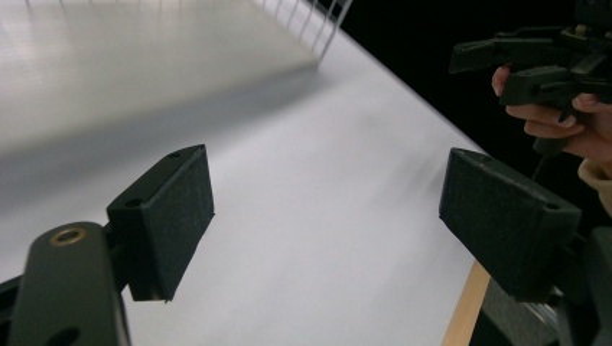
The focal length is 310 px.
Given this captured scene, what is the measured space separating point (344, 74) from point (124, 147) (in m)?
0.311

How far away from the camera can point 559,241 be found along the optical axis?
0.074 meters

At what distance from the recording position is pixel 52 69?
0.255 meters

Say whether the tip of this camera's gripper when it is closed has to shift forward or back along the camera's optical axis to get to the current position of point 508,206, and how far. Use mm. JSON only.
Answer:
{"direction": "back", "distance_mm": 27}

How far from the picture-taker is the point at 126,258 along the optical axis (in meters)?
0.073

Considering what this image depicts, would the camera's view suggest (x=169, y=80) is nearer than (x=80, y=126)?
No

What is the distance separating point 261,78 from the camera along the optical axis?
36.3cm

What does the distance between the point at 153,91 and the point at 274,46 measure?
19.1 centimetres

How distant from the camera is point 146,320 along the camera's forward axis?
17.9 centimetres

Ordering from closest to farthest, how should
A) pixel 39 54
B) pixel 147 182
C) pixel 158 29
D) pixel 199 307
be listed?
pixel 147 182 < pixel 199 307 < pixel 39 54 < pixel 158 29

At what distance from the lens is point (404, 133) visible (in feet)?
1.380

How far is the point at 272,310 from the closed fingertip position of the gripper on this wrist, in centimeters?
14.4

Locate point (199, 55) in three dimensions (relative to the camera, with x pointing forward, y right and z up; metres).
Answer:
(0.343, -0.117, 0.130)

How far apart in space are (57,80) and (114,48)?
6.8 cm

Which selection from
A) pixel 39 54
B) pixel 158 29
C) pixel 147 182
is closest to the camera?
pixel 147 182

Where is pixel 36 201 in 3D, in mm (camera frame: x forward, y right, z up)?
(193, -167, -17)

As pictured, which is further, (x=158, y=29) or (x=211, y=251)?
(x=158, y=29)

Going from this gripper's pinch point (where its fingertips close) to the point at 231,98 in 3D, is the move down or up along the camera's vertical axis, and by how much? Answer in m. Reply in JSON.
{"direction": "up", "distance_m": 0.072}

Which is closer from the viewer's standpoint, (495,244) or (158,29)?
(495,244)

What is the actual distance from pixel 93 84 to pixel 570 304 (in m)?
0.325

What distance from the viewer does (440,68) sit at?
22.11 inches

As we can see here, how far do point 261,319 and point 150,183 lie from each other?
0.156 metres

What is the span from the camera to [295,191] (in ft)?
0.923

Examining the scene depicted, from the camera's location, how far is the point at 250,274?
0.719 ft

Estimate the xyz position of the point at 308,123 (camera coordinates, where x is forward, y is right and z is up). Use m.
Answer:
(0.347, 0.002, 0.055)

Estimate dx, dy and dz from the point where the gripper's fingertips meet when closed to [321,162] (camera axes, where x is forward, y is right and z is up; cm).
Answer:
(21.1, 1.0, 0.7)
